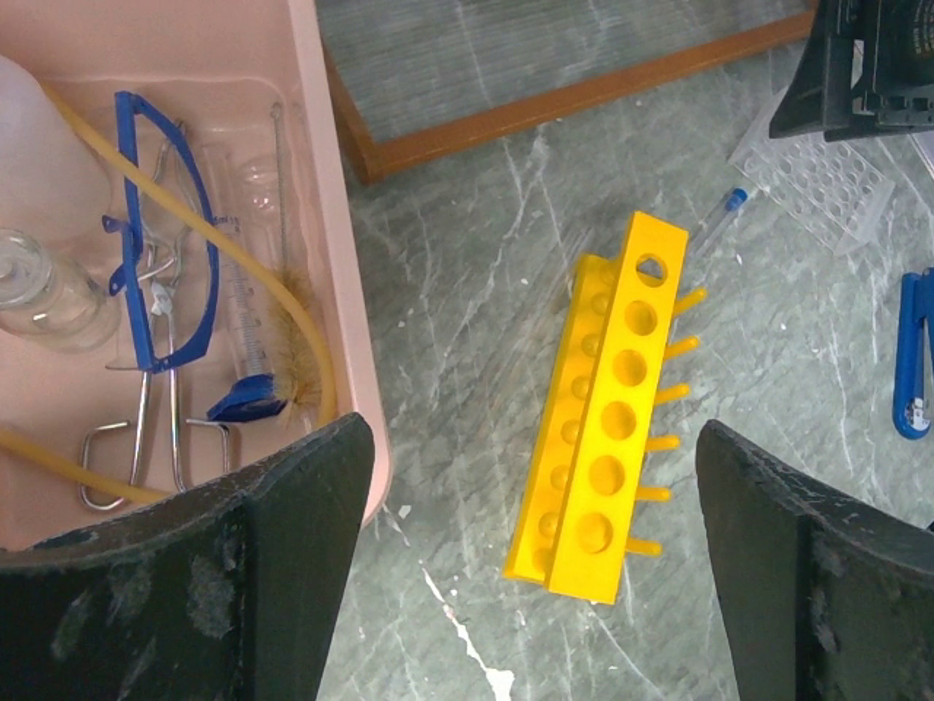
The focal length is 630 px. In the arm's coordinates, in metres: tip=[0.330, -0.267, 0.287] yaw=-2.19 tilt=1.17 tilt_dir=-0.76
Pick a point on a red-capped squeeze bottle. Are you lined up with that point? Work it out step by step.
Red-capped squeeze bottle: pixel (15, 139)
Going straight down, the gripper lands at: (409, 484)
Error right in the picture ≈ -0.198 m
Error up in the picture ≈ 0.143 m
Picture right, in the arm's axes = (cos(yaw), sin(yaw)) = (cos(-2.19), sin(-2.19)) = (-0.580, -0.814)
Picture up, in the arm's axes = (-sin(yaw), cos(yaw)) = (0.814, -0.580)
Move = error right × picture right + error up × picture up = -0.198 × (-0.580, -0.814) + 0.143 × (0.814, -0.580) = (0.231, 0.078) m
Target = tip + move = (0.330, -0.267) + (0.231, 0.078) = (0.561, -0.189) m
Length of the move = √(0.231² + 0.078²) = 0.244 m
Lined up (within 0.02 m)? 0.244 ≥ 0.02, so no
